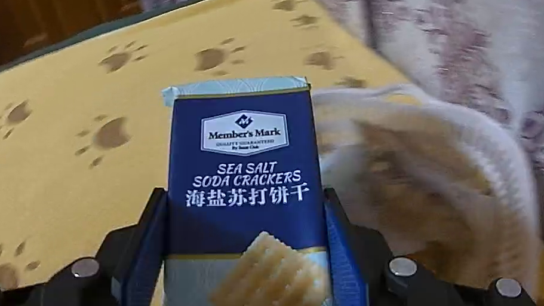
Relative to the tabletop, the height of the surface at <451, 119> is 6.7cm.
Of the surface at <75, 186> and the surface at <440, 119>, the surface at <440, 119> is higher.
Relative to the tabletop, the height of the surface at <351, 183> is 8.2cm.
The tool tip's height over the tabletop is 11.8cm.
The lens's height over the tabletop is 22.9cm.
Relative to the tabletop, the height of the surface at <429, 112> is 6.8cm.
